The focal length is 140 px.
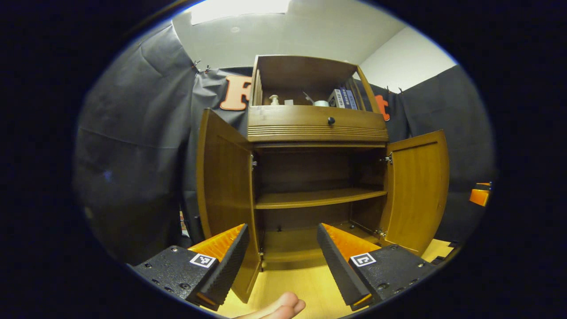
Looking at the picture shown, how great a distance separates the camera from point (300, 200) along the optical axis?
0.461 m

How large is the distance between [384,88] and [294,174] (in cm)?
125.3

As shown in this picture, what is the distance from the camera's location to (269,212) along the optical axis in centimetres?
75.3

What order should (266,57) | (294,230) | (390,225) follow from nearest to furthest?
(390,225) < (266,57) < (294,230)

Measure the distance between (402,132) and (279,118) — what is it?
1145 millimetres

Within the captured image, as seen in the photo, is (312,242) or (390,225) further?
(312,242)

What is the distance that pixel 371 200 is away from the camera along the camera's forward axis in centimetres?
56.6

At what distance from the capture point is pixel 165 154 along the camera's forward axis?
1.465 feet

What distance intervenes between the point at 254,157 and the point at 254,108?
185 millimetres

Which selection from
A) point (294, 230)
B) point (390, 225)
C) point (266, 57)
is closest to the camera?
point (390, 225)

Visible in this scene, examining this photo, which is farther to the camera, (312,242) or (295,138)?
(312,242)

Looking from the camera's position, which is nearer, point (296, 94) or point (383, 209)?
point (383, 209)

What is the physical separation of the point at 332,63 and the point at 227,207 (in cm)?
83.6

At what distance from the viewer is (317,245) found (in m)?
0.529

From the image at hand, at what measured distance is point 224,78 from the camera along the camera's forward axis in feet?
2.425

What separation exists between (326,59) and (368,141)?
53.0cm

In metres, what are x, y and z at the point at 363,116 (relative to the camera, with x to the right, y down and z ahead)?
(0.305, -0.193, 0.451)

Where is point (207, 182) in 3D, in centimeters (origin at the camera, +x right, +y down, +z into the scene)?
(-10.0, 3.1, 16.9)

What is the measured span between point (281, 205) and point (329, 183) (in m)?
0.460

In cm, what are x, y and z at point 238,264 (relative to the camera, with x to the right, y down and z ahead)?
(-3.8, 9.9, 8.4)

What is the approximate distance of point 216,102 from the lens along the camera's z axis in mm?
731

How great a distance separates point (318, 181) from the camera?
0.778 m

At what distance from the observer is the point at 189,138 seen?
1.969 ft
